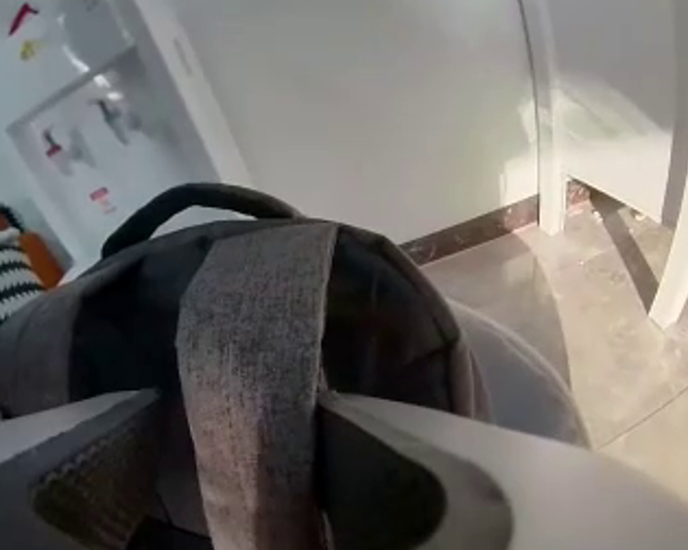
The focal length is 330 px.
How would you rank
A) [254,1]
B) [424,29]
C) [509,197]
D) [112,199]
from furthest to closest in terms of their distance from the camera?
[509,197] → [424,29] → [254,1] → [112,199]

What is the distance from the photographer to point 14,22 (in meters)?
0.24

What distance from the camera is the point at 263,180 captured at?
72.7 cm

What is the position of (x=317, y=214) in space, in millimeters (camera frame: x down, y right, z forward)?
(-147, -61, 815)

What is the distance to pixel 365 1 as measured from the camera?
0.56 metres

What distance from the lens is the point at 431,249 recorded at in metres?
0.96

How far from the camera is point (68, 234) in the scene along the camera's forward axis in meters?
0.40

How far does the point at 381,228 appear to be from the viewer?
880mm

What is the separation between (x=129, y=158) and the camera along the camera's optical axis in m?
0.36

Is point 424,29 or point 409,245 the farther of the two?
point 409,245

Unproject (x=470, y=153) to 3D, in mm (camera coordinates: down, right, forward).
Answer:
(-288, 326, 814)

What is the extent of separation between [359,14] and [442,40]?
195mm

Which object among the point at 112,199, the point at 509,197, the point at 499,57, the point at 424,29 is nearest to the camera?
the point at 112,199

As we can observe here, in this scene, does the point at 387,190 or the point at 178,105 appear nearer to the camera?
the point at 178,105

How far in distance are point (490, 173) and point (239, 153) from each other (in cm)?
64.1

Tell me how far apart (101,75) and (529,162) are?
3.247 ft

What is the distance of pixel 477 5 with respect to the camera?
612 mm

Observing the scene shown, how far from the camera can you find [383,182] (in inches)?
31.67

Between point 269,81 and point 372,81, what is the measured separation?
0.22 metres

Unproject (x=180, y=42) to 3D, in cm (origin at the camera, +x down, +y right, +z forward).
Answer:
(-39.5, -25.2, 42.3)

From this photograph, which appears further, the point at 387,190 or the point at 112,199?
the point at 387,190

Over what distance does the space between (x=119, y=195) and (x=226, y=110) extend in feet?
1.10

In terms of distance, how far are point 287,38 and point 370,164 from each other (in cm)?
34.0
